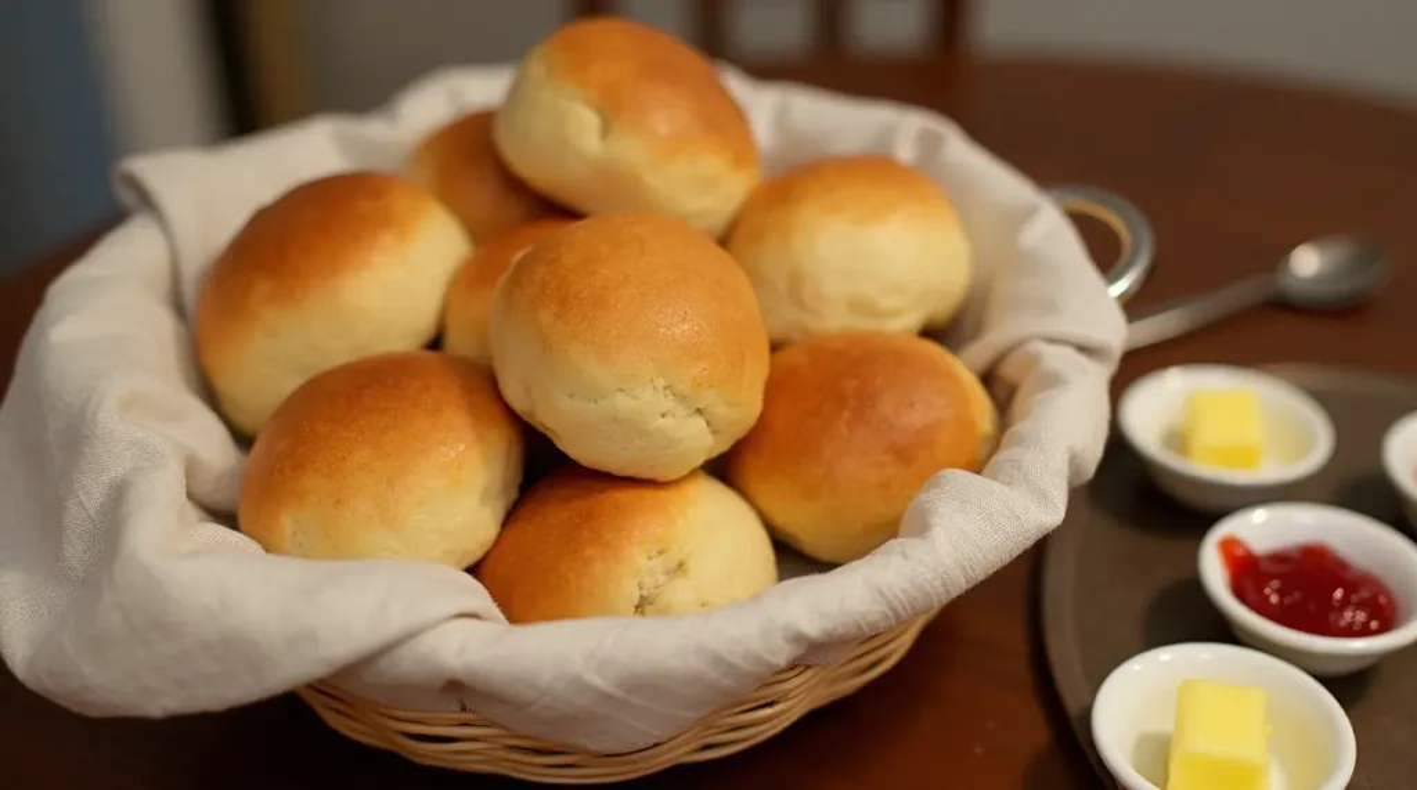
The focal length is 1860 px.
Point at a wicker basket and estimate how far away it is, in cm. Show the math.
Position in the image: (581, 767)
Edges: (327, 721), (904, 653)
Apparent span = sqrt((904 - 327)^2 + (721 - 653)^2) = 581 px
Actual span ≈ 14.7 cm
Depth = focal length * actual span / apparent span = 1860 * 14.7 / 581 = 47.1 cm
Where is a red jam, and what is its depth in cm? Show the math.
Position in the image: (1309, 590)
Edges: (1221, 555), (1396, 616)
Apparent span = sqrt((1396 - 1221)^2 + (616 - 555)^2) = 185 px
Actual span ≈ 5.3 cm
Depth = focal length * actual span / apparent span = 1860 * 5.3 / 185 = 53.3 cm
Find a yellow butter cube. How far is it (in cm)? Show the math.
Position in the image: (1223, 429)
Edges: (1186, 408), (1262, 451)
Apparent span = sqrt((1262 - 1186)^2 + (451 - 408)^2) = 87 px
Actual span ≈ 2.7 cm
Depth = focal length * actual span / apparent span = 1860 * 2.7 / 87 = 57.7 cm
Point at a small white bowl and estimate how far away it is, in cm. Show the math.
Position in the image: (1225, 484)
Edges: (1117, 419), (1333, 450)
Apparent span = sqrt((1333 - 1117)^2 + (450 - 419)^2) = 218 px
Actual span ≈ 7.0 cm
Depth = focal length * actual span / apparent span = 1860 * 7.0 / 218 = 59.7 cm
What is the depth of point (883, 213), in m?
0.558
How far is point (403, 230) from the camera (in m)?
0.556
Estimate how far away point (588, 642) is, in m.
0.438
